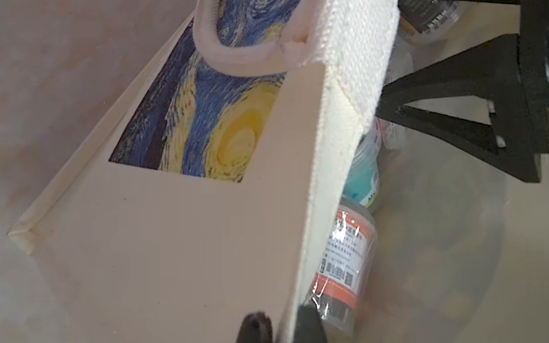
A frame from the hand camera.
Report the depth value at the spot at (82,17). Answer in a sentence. Along the camera's viewing axis, the spot at (82,17) is 16.5 inches out.
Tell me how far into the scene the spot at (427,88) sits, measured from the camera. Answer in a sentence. As far as I can tell, the spot at (427,88) is 7.9 inches from the camera.
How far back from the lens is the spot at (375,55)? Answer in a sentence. Seen from the camera, the spot at (375,55) lies at a depth of 5.0 inches.
